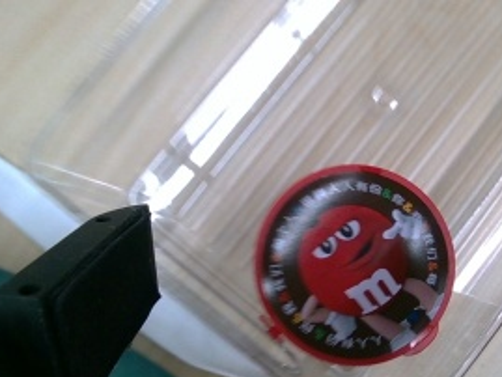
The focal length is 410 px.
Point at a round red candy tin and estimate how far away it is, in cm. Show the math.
Position in the image: (357, 252)
Edges: (330, 168), (379, 361)
Apparent span = √((379 - 330)² + (361 - 168)²) = 199 px
Physical span ≈ 6.2 cm
Distance from the camera = focal length · physical span / apparent span = 410 · 6.2 / 199 = 12.8 cm
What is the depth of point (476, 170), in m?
0.21
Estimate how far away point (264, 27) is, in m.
0.22
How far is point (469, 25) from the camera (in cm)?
22.2
